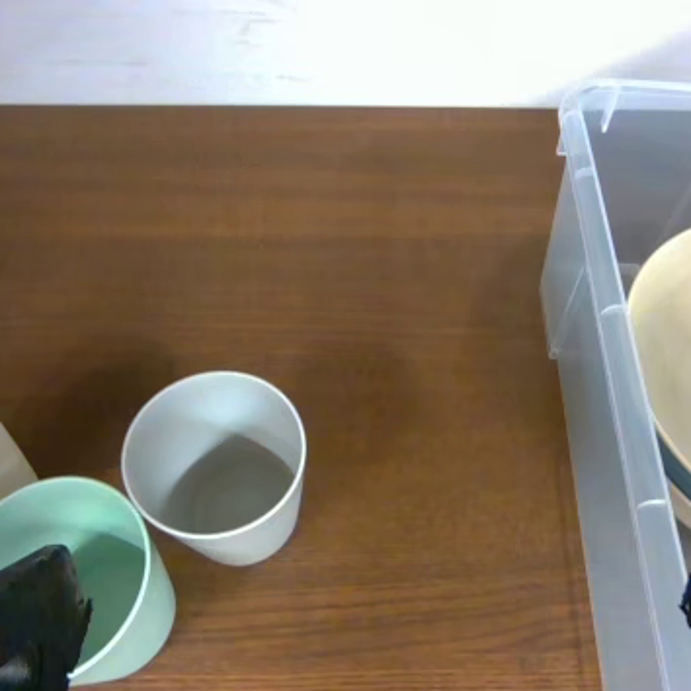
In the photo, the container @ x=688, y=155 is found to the right of the gripper.
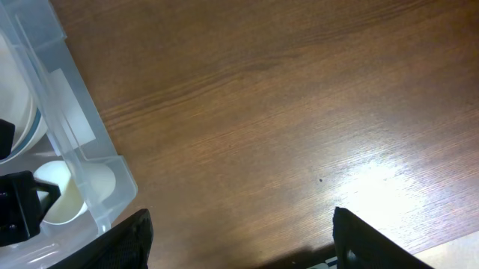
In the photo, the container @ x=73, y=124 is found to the left of the gripper.
